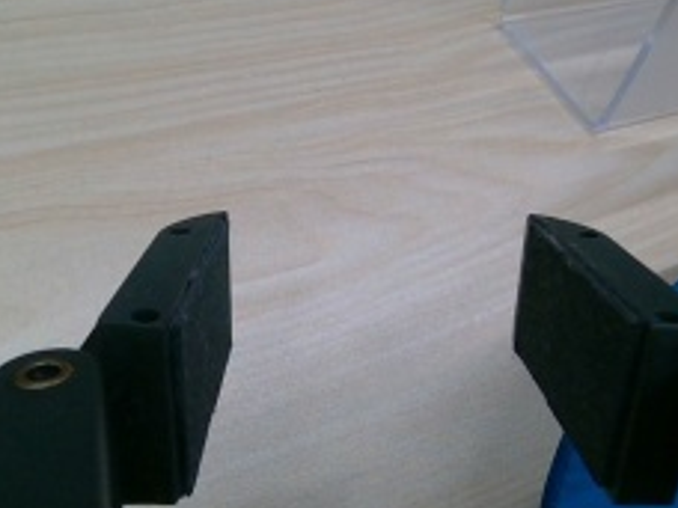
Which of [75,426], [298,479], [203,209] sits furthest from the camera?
[203,209]

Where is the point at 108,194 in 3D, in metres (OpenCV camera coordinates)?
(-0.063, -0.016, 0.176)

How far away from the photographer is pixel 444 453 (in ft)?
0.473

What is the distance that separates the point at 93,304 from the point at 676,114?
202mm

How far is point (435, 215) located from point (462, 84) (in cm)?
6.2

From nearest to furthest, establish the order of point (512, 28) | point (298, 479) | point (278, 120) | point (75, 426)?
point (75, 426) < point (298, 479) < point (278, 120) < point (512, 28)

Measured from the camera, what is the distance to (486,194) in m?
0.194

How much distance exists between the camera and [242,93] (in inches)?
8.16

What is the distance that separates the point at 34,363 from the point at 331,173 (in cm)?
12.8

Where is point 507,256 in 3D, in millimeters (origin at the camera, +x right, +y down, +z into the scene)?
(47, 1, 180)

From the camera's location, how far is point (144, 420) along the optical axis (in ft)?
0.254

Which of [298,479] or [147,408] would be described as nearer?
[147,408]

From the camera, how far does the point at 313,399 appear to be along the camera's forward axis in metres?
0.148

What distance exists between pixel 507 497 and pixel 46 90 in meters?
0.173

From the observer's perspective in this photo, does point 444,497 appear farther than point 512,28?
No

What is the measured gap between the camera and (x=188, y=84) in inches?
8.14

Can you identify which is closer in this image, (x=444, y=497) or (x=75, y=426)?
(x=75, y=426)

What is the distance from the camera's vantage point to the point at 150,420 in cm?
7.8

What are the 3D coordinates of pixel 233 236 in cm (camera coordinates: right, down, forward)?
(-2.8, -0.5, 17.3)

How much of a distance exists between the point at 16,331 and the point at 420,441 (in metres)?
0.097

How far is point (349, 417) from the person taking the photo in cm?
14.6

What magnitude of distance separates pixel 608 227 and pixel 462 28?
99mm

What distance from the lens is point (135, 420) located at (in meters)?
0.078
